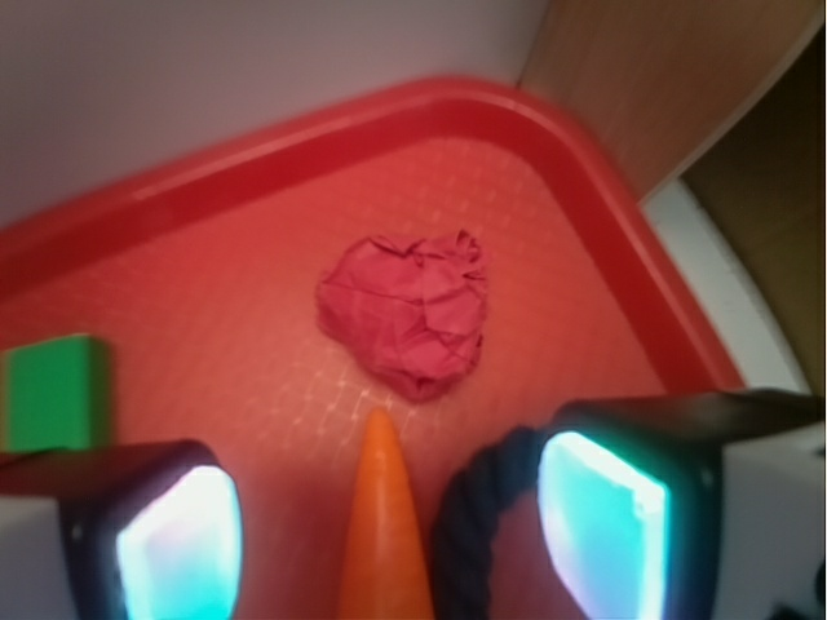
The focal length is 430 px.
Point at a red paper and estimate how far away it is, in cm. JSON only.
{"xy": [408, 308], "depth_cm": 10.7}
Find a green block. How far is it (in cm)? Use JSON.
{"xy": [52, 389], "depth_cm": 12.5}
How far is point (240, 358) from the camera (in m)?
0.142
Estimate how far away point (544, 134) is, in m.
0.158
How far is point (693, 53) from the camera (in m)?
0.106
